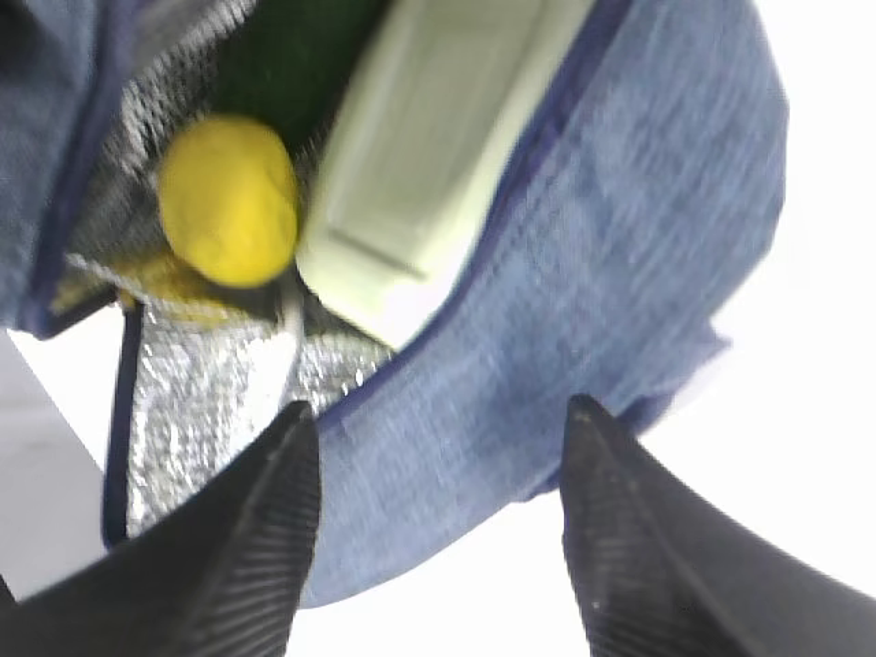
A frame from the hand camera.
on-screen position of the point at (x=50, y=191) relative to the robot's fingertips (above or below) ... above
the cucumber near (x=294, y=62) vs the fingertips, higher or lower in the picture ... higher
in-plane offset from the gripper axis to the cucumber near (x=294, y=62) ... 4.7 cm left and 5.2 cm up
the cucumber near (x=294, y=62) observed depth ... 24.2 cm
